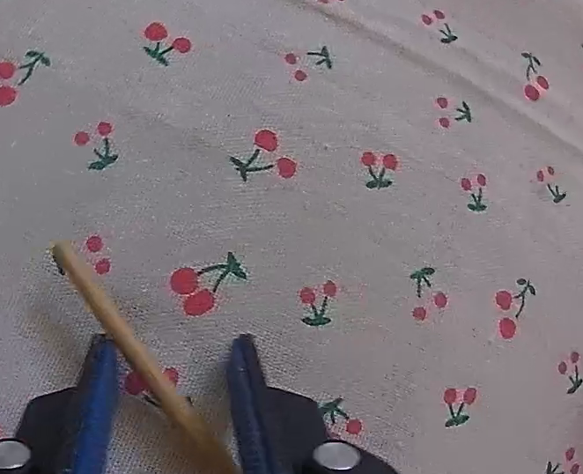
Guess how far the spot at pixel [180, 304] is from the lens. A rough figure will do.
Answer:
12 centimetres
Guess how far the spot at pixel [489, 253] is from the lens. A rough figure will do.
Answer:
15 centimetres
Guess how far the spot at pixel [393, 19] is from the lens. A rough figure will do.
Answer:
16 centimetres
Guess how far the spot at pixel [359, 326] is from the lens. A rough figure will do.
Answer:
13 centimetres
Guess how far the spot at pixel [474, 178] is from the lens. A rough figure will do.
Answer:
15 centimetres
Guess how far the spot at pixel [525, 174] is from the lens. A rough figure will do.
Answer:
16 centimetres
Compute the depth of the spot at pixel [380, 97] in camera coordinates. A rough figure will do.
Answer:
15 centimetres
